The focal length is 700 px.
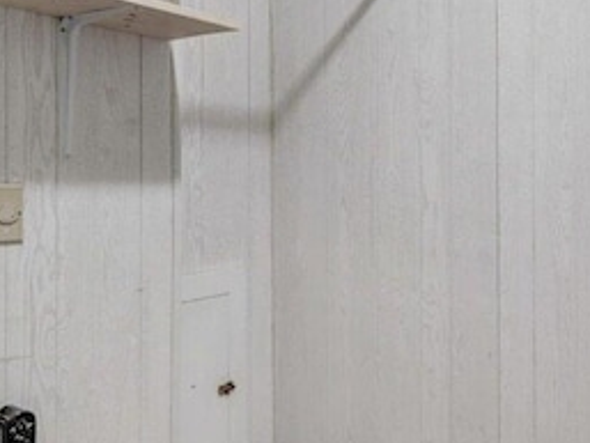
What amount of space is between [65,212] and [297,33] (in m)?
1.10

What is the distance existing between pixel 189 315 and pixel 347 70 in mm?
894

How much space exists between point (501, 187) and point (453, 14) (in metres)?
0.52

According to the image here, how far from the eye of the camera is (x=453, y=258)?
1996 mm

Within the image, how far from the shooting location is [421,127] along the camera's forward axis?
2032 mm

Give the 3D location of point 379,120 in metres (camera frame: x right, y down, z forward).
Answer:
(0.27, -0.31, 2.12)

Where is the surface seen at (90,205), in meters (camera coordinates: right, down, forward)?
(-0.42, -0.04, 1.56)

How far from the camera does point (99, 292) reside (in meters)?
1.59

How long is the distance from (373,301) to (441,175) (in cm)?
46

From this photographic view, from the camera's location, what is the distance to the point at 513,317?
188cm

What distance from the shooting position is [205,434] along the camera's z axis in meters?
2.27

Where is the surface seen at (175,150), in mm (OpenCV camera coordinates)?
(-273, -173, 1722)

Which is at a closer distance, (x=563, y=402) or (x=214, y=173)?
(x=563, y=402)

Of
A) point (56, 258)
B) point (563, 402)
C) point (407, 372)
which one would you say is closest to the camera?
point (56, 258)

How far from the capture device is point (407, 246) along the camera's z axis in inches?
82.6

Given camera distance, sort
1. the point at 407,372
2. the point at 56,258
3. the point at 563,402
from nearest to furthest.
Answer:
the point at 56,258
the point at 563,402
the point at 407,372

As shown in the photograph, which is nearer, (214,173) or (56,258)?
(56,258)

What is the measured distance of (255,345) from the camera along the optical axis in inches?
95.0

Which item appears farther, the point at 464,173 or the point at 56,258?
the point at 464,173

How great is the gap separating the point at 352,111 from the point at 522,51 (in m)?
0.58

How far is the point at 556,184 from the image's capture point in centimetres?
177

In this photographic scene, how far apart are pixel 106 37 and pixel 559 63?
1106 millimetres

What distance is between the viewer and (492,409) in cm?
194
